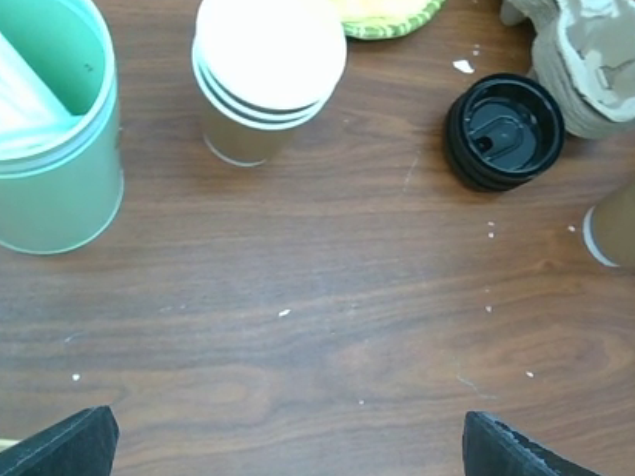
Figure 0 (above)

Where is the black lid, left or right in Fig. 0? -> right
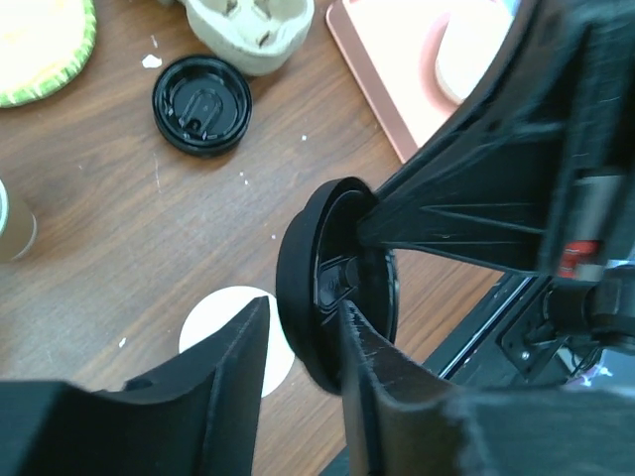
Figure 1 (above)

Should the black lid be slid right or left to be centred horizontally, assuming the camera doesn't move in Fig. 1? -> right
